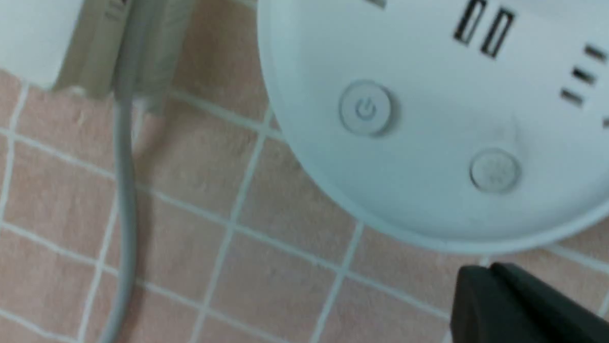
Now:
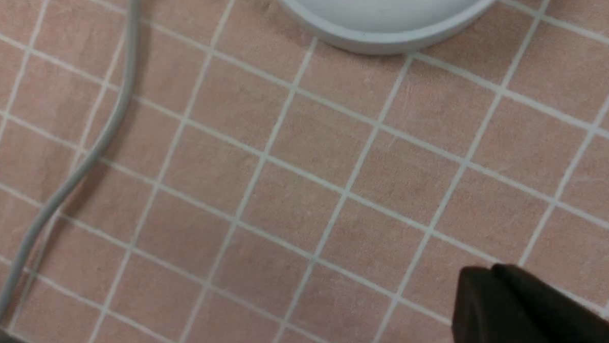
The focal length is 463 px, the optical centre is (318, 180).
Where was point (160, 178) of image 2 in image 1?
out of view
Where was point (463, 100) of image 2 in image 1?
[575, 288]
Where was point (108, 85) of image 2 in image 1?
[103, 267]
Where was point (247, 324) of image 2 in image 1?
out of view
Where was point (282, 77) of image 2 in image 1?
[326, 258]
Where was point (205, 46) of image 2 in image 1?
[224, 219]
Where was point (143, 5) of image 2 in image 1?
[138, 168]
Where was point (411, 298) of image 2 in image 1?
out of view
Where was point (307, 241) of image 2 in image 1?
out of view
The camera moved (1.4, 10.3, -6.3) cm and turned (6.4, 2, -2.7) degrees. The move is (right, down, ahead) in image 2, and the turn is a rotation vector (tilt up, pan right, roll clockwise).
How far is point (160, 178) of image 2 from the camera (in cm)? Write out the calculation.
In image 1: out of view, so can't triangulate
Estimated depth ≈ 25.0 cm
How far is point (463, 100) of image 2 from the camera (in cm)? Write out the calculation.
In image 1: (575, 288)
Lens distortion: small
Corrected for the turn = (575, 288) rotated by (-6.4, -2, 2.7) degrees = (556, 354)
Shift in y = 354 − 100 = 254 px
Pixels from centre = 354 − 180 = 174 px
Depth = (focal length × move down − pixels from centre × move ahead) ÷ shift = (463 × 10.3 − 174 × (-6.3)) ÷ 254 = (4768.9 − (-1096.2)) ÷ 254 = 5865.1 ÷ 254 = 23.1 cm
